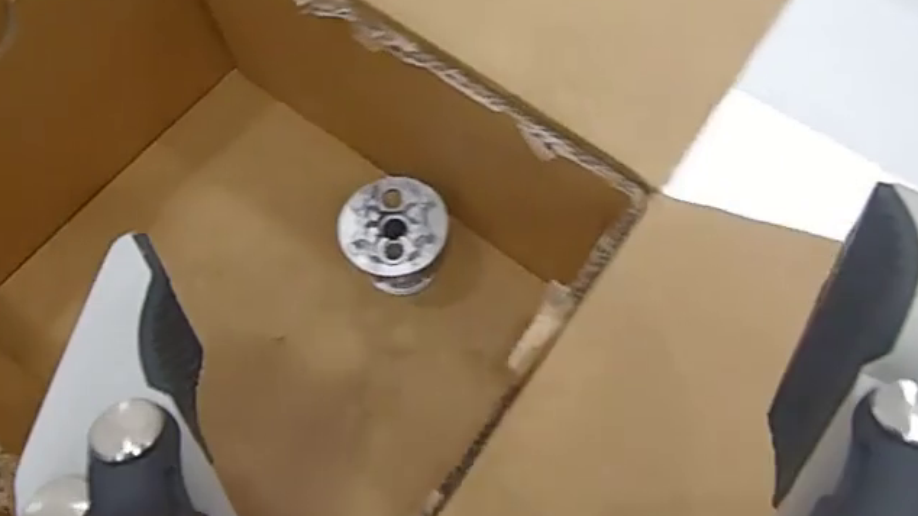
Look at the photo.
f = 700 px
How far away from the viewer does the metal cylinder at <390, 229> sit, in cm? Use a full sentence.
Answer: In this image, the depth of the metal cylinder at <390, 229> is roughly 38.2cm.
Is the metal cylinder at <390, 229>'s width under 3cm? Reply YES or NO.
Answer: NO.
